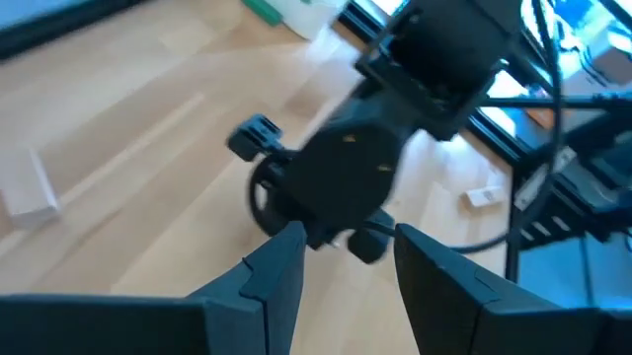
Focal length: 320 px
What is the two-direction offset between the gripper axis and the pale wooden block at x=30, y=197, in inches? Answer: 10.1 inches to the left and 2.0 inches down
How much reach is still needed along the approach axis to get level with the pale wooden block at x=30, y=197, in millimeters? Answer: around 150 millimeters
